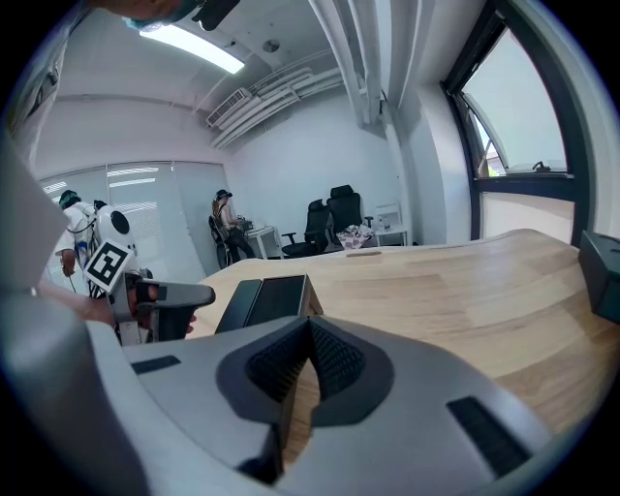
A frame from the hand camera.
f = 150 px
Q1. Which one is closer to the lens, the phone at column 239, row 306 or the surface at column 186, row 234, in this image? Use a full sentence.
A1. Looking at the phone at column 239, row 306 and the surface at column 186, row 234, what sits nearer the lens is the phone at column 239, row 306.

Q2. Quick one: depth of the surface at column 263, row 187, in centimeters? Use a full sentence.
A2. The range from the camera to the surface at column 263, row 187 is 270.3 cm.

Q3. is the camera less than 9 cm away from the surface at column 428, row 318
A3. no

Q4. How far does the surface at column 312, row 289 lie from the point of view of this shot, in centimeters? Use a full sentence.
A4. The surface at column 312, row 289 sits 20.1 cm from the camera.

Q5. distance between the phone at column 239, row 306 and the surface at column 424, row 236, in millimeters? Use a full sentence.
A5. In the real scene, the phone at column 239, row 306 and the surface at column 424, row 236 are separated by 2120 mm, point to point.

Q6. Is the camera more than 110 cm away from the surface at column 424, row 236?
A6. yes

